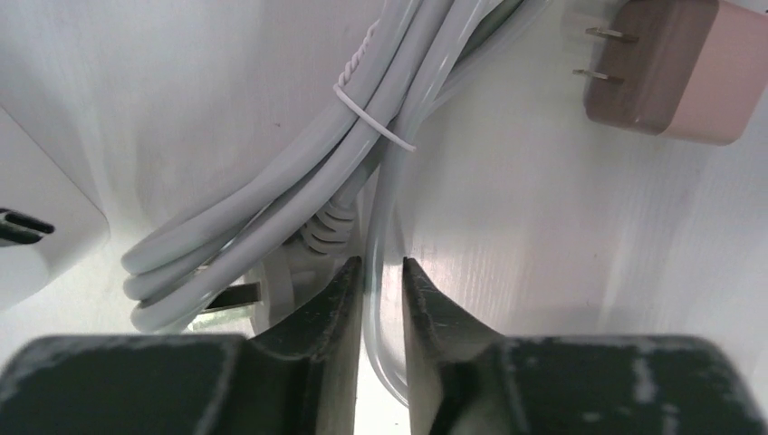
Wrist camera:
Prompt: Checking alignment with the white charger: does the arm go left or right?
Response: Left.

Prompt: Forward gap along the tool axis between gripper tips and the brown-pink adapter? (in centimetres)
Response: 2.7 cm.

Prompt: what's the side-to-side gap from the fingers to the brown-pink adapter
(in centimetres)
Response: Right 9.3 cm.

